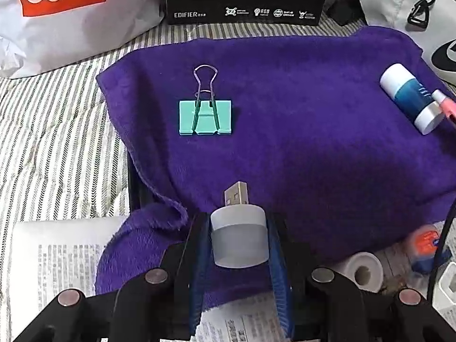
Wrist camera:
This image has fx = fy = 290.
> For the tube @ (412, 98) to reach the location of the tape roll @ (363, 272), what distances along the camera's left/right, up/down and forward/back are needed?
10.2 cm to the left; 12.4 cm down; 10.3 cm back
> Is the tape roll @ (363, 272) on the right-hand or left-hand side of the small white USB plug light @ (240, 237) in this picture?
right
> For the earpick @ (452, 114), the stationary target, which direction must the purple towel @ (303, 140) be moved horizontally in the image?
right
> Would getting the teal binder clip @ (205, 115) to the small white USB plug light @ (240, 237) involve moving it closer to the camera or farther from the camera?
closer
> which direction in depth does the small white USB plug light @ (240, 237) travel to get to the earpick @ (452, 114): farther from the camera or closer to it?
farther
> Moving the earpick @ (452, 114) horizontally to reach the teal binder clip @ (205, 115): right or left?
left
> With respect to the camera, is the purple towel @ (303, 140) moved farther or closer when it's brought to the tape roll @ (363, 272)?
closer
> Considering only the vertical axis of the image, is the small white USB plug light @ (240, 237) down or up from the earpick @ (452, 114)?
down
